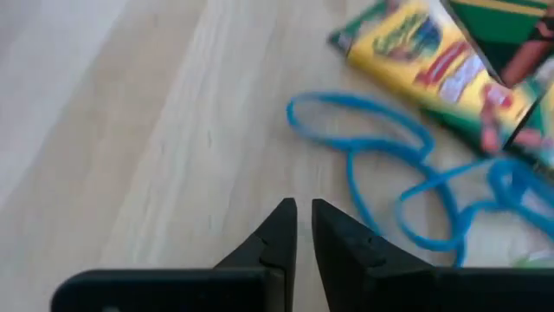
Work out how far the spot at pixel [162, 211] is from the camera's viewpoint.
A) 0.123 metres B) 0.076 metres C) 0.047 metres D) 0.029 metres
A) 0.123 metres

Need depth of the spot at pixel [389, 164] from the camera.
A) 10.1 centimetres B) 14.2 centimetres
B) 14.2 centimetres

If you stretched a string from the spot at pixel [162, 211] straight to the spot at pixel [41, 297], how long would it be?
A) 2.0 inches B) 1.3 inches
A) 2.0 inches

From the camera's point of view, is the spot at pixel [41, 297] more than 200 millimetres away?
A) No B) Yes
A) No

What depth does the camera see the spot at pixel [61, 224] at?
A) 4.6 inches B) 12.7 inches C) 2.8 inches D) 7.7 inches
A) 4.6 inches

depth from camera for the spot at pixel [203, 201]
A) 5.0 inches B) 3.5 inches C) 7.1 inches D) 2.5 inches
A) 5.0 inches

